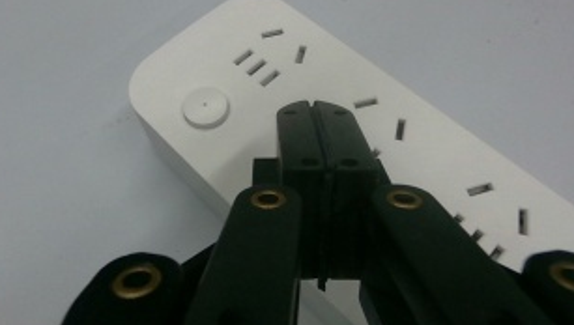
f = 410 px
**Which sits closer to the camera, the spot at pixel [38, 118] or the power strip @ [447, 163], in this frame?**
The power strip @ [447, 163].

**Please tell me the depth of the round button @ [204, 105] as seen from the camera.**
0.128 m.

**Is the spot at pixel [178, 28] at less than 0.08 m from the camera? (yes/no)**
No.

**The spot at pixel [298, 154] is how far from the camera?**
0.085 m.

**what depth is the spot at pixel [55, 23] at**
0.186 m.

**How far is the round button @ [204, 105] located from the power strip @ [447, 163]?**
0.076 m.

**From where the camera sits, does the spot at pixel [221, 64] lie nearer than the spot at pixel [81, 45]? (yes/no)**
Yes.

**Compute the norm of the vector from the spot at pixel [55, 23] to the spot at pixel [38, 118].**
0.052 m.

